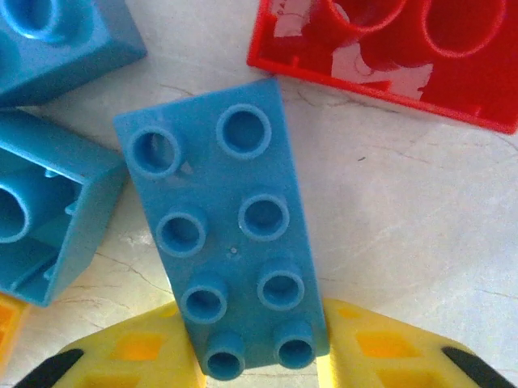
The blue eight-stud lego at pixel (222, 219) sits 4.2 cm from the gripper's fingertips.
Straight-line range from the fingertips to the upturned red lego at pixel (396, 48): 7.5 cm.
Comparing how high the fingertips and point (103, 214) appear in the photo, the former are lower.
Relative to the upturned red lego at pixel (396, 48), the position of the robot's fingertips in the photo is lower.
